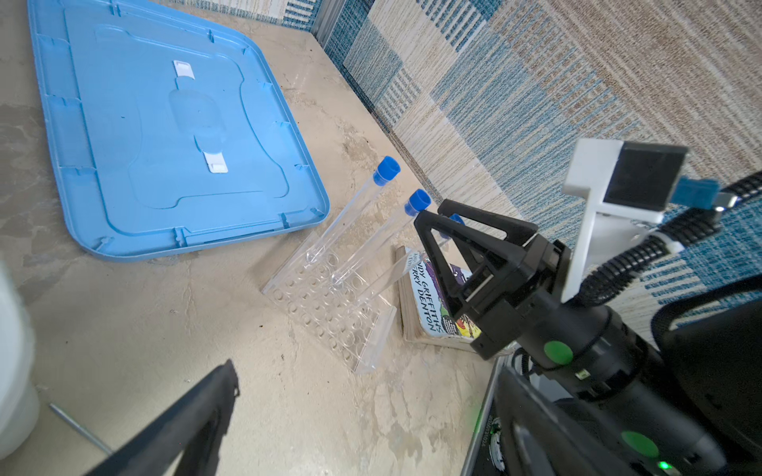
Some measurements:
From the camera's viewpoint, should the test tube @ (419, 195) be moved right or left to close the sideways gap to the pale blue plastic lid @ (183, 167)? left
If the robot visits the test tube first and then the pale blue plastic lid, which way does it travel between them, right or left? left
